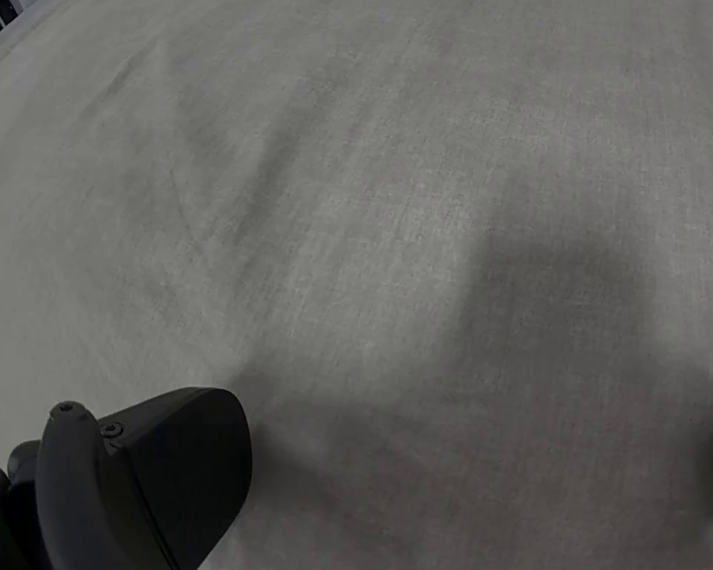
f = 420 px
What depth would a depth sensor at the camera report for point 304,160? I need it in inches.
It's 5.3 inches away.

Which one is more in the foreground, point 339,286 or point 616,470?
The nearer one is point 616,470.

For this image, is point 230,298 less than 3 inches away from the camera? (Y/N)
N

What's the distance to point 414,330 from the camera position? I need it in inches.
It's 3.9 inches away.

Roughly how much farther back than point 465,548 is point 627,3? I need it in inches.
About 2.5 inches.

